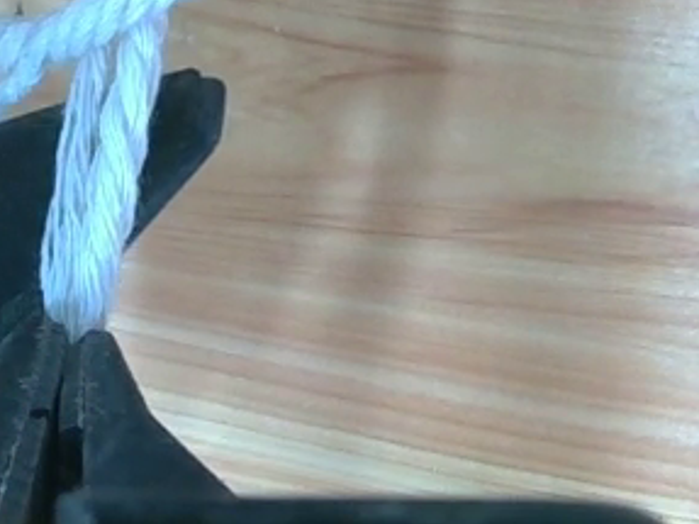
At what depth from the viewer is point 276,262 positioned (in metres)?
0.226

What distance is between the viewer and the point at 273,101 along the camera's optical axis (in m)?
0.213

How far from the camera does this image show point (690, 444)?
22.3cm

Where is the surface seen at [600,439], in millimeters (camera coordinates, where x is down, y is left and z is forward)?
(35, -48, 226)

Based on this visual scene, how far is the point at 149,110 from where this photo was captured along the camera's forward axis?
145 millimetres

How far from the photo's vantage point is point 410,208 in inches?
8.49

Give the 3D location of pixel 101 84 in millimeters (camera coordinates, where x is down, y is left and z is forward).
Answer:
(-25, 35, 145)

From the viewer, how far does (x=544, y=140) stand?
20.6 centimetres

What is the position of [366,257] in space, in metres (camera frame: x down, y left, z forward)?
(-0.001, -0.002, 0.221)

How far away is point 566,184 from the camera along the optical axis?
8.18 inches

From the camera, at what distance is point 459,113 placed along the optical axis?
207 millimetres

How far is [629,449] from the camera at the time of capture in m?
0.225

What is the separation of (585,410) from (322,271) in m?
0.058

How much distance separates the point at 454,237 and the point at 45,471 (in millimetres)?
134

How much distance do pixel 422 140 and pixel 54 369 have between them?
0.108m

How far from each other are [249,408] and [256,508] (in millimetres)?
208

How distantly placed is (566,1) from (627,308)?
0.195ft

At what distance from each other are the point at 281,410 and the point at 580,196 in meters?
0.080
